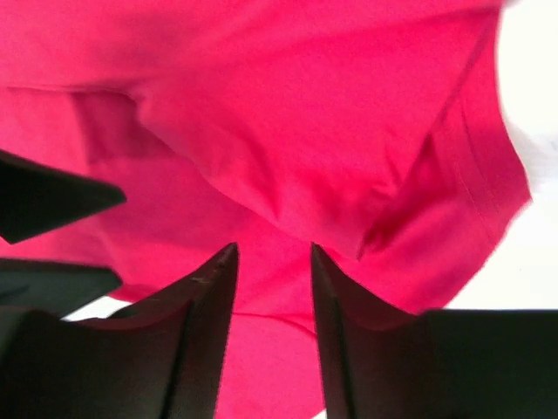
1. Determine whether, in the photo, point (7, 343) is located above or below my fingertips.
In the photo, point (7, 343) is below the fingertips.
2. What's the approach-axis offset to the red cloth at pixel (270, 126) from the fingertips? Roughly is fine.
Looks like 9 cm.
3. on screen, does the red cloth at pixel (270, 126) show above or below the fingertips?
The red cloth at pixel (270, 126) appears above the fingertips in the shot.
